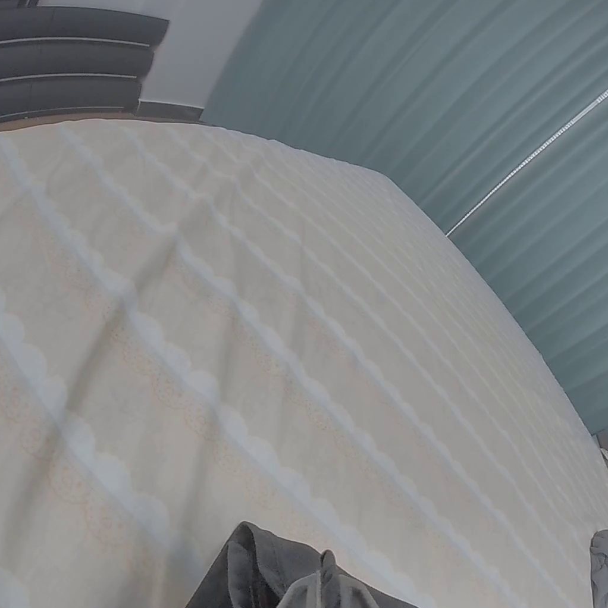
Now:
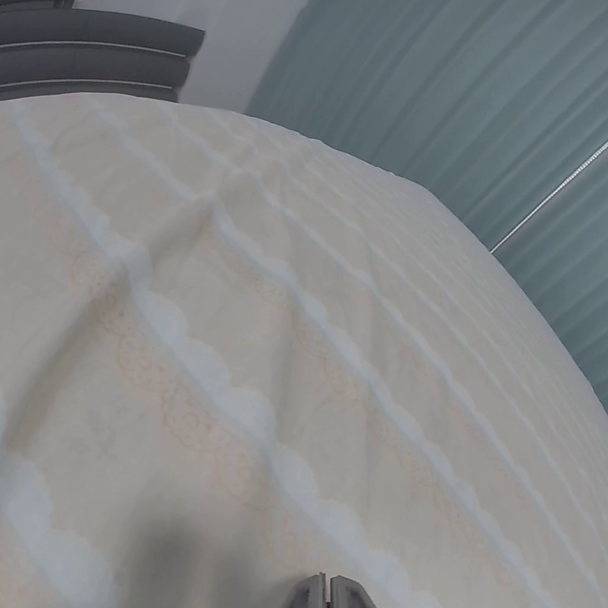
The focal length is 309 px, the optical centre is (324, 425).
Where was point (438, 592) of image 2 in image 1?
[333, 500]
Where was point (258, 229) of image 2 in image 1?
[210, 252]
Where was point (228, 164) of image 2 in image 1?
[187, 189]
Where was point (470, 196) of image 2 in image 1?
[430, 179]
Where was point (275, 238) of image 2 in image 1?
[223, 259]
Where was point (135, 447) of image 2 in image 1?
[139, 407]
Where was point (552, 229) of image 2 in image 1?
[509, 210]
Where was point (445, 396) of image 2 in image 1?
[355, 370]
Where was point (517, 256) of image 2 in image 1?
[475, 236]
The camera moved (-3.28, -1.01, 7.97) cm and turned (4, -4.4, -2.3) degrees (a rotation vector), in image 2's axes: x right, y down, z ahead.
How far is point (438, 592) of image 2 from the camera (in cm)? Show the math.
In image 1: (333, 500)
Lens distortion: too large to triangulate
Depth ≈ 12.8 cm
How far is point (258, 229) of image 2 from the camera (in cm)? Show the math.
In image 1: (210, 252)
Lens distortion: too large to triangulate
Depth ≈ 18.3 cm
